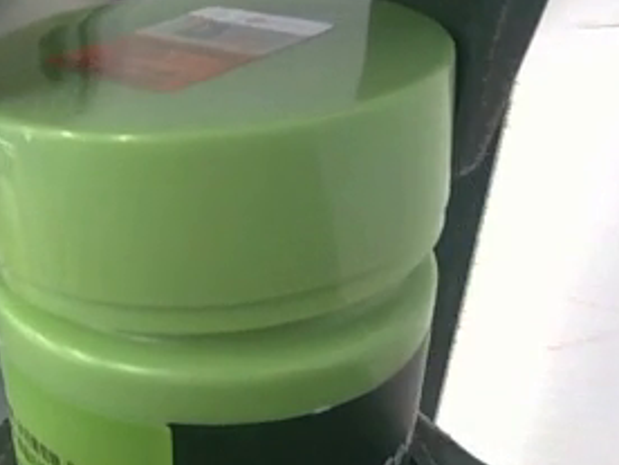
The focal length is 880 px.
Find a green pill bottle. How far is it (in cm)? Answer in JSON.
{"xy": [211, 171], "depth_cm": 7.1}
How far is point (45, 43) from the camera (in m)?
0.094
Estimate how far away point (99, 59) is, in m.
0.088
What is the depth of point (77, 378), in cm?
8.5
